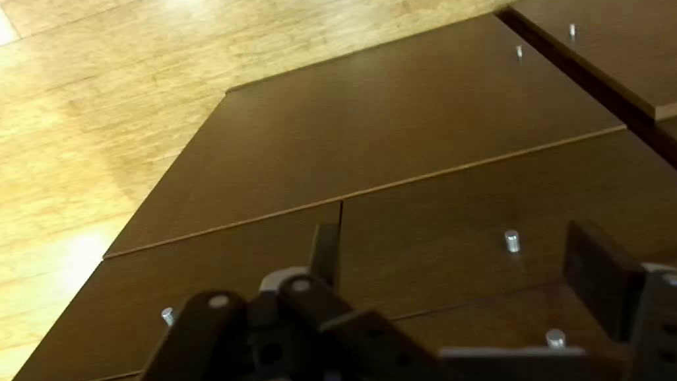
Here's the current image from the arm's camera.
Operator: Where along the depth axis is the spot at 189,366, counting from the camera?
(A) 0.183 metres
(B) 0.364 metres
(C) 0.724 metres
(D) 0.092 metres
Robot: D
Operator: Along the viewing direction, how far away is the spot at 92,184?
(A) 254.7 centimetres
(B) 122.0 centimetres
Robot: B
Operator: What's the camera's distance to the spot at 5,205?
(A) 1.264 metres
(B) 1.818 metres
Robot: A
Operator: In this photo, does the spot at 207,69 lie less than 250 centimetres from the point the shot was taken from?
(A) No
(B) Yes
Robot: B
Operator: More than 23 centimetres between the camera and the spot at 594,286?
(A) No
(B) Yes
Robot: A
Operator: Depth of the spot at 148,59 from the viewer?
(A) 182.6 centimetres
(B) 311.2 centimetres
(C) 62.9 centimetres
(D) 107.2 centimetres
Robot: D
